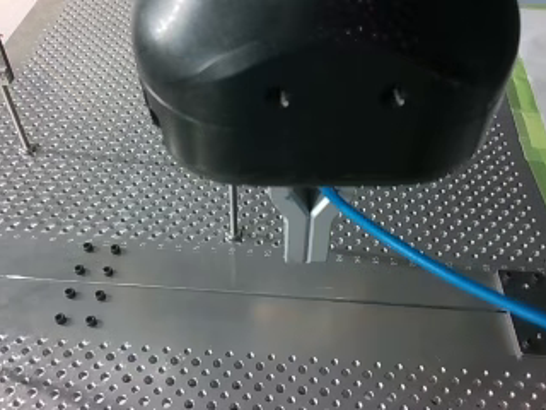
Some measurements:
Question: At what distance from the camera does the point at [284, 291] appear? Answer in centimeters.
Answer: Maybe 54.2 centimeters.

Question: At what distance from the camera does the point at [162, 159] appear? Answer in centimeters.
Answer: Maybe 67.6 centimeters.

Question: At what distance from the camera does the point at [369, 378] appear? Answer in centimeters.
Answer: Maybe 47.9 centimeters.

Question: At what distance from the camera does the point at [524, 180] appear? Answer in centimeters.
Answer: Maybe 67.4 centimeters.

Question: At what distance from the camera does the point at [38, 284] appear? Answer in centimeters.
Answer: Maybe 53.5 centimeters.

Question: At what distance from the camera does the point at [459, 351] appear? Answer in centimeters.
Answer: Maybe 50.2 centimeters.

